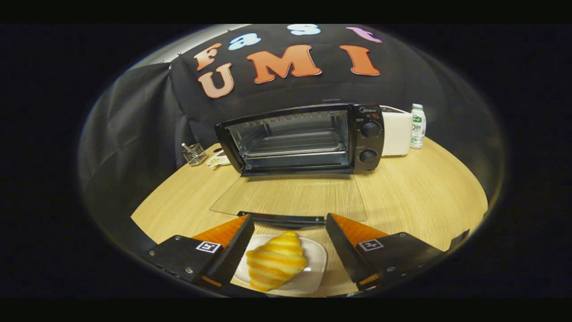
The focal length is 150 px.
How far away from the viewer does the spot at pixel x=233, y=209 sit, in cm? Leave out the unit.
30.5
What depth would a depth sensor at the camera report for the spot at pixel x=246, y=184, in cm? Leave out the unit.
39.3
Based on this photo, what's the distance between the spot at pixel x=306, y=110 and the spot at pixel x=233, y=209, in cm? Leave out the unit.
28.9
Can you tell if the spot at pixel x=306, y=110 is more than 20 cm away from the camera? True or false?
True.
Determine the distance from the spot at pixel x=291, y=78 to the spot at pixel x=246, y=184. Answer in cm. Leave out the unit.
69.0
